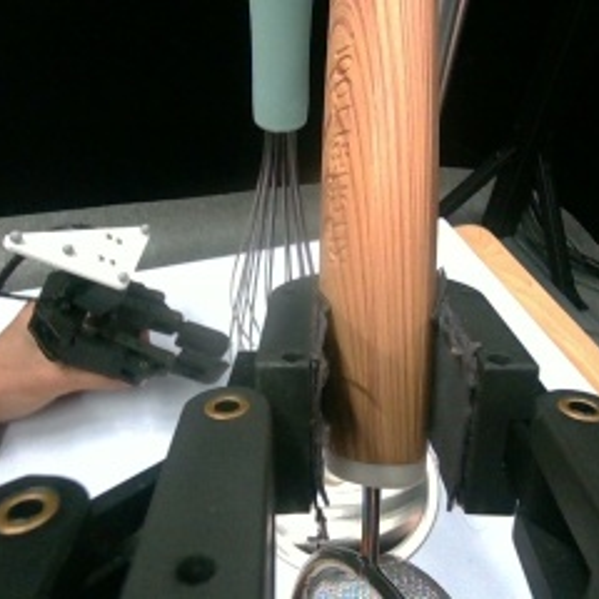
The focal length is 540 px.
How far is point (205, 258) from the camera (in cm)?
143.6
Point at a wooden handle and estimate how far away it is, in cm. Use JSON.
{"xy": [378, 225], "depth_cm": 9.3}
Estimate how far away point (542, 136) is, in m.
1.400
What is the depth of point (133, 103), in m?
1.251
